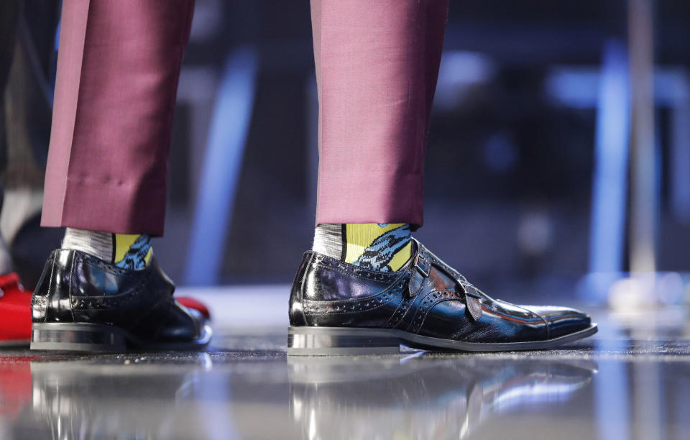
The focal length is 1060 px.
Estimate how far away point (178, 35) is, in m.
1.139
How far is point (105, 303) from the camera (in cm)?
108.0
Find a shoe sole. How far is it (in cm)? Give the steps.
Pixel: (399, 336)
Endpoints: (287, 341), (596, 332)
Apparent span = √((596 - 287)² + (341 - 332)²) = 309 px
Real span ≈ 29.9 cm
Distance from the camera = focal length · real span / apparent span = 1060 · 29.9 / 309 = 102.6 cm
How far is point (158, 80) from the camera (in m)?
1.118
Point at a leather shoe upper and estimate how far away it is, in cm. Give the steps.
Pixel: (417, 303)
Endpoints: (294, 286), (587, 325)
Apparent span = √((587 - 294)² + (325 - 286)²) = 296 px
Real span ≈ 29.3 cm
Distance from the camera = focal length · real span / apparent span = 1060 · 29.3 / 296 = 104.9 cm
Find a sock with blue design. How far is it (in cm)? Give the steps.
Pixel: (366, 244)
Endpoints: (314, 239), (411, 248)
Apparent span = √((411 - 314)² + (248 - 239)²) = 97 px
Real span ≈ 9.6 cm
Distance from the camera = focal length · real span / apparent span = 1060 · 9.6 / 97 = 104.9 cm
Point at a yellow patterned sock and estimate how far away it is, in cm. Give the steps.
Pixel: (111, 246)
Endpoints: (65, 237), (152, 254)
Apparent span = √((152 - 65)² + (254 - 237)²) = 89 px
Real span ≈ 9.4 cm
Distance from the camera = focal length · real span / apparent span = 1060 · 9.4 / 89 = 112.0 cm
